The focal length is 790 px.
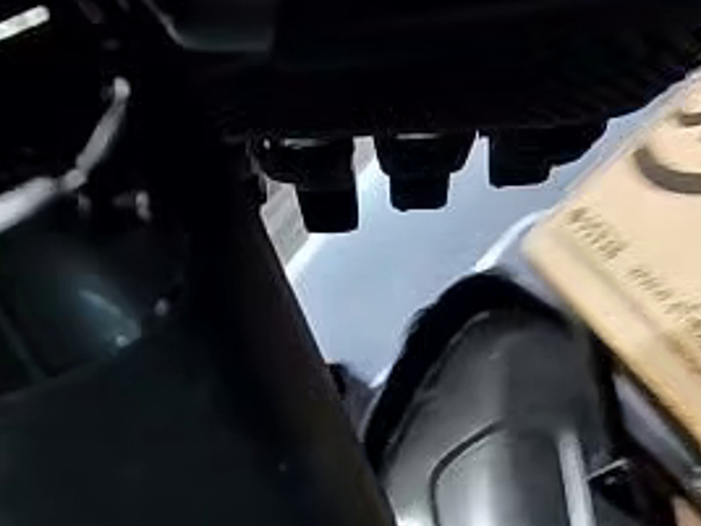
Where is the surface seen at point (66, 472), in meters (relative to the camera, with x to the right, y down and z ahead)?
(-0.024, 0.017, 0.064)

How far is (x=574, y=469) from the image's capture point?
285 millimetres

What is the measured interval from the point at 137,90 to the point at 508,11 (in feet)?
0.09

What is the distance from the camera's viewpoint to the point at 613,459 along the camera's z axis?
10.40 inches

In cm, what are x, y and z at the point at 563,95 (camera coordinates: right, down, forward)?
(1.7, -1.3, 6.8)

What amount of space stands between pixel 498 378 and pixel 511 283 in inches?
1.83

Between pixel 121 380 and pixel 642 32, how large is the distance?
0.154 feet

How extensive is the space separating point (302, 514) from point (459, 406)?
0.971 ft

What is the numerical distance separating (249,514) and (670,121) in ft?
1.10

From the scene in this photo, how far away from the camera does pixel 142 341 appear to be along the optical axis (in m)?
0.06

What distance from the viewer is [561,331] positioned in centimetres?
33.5

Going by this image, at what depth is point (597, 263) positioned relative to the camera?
13.16 inches

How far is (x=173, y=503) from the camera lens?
0.07 m

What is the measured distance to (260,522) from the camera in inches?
2.72

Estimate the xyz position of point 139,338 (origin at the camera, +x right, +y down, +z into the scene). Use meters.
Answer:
(-0.017, 0.006, 0.062)

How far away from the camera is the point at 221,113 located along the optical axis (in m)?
0.07

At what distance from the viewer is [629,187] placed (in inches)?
13.85
